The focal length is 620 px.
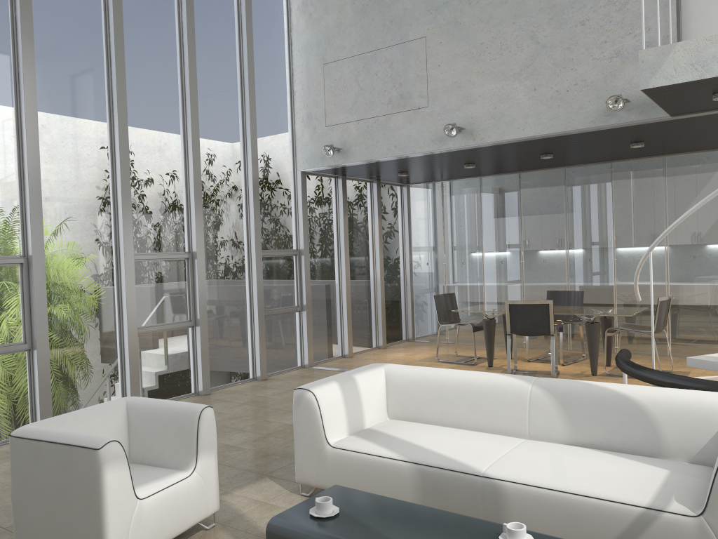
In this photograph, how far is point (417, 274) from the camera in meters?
10.6

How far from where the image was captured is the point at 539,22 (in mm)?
6445

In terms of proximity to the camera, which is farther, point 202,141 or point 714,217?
point 714,217

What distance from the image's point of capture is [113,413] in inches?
141

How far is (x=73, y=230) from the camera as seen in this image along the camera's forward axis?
234 inches

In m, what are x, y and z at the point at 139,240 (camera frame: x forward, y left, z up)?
(6.53, 2.30, 0.31)

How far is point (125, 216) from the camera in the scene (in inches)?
247

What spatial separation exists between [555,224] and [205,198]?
201 inches

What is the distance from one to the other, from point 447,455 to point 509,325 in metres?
4.09

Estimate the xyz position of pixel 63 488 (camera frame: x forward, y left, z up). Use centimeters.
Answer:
(295, 140, -104)

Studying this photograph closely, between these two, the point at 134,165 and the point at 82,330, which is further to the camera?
the point at 134,165

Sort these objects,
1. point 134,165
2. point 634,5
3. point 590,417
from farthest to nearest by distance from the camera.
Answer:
point 134,165 > point 634,5 > point 590,417

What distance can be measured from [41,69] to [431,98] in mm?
4052

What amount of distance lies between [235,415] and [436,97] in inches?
163

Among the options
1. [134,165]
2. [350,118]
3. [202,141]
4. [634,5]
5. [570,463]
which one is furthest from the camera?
[350,118]

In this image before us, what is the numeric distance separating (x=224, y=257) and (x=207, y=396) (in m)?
1.65

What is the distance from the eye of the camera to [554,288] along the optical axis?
9261 millimetres

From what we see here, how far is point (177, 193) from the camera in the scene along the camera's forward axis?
692 cm

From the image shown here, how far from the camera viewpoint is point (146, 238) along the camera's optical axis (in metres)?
6.60

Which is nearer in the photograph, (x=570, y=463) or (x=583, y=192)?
(x=570, y=463)

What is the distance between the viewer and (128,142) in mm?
6310

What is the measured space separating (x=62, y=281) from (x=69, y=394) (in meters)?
1.08

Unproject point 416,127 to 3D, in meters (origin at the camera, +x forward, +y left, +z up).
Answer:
(7.35, -0.68, 1.68)
